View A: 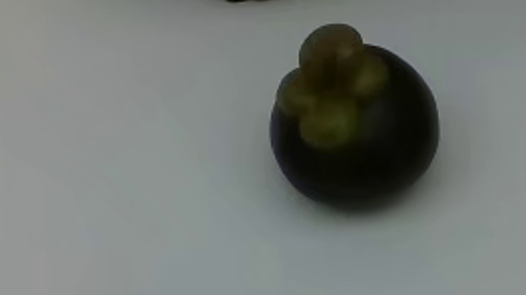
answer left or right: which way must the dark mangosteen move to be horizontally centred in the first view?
left
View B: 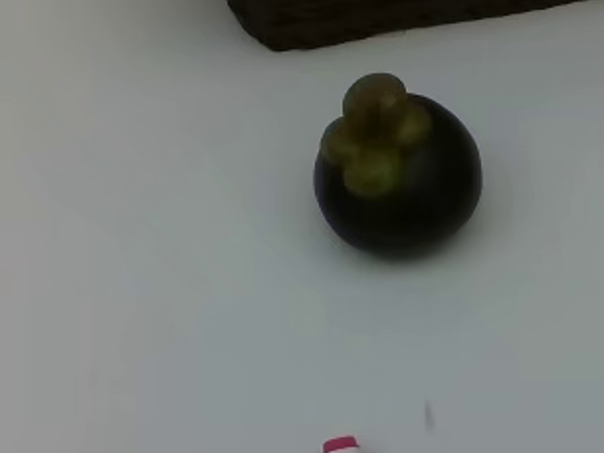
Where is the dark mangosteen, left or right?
right
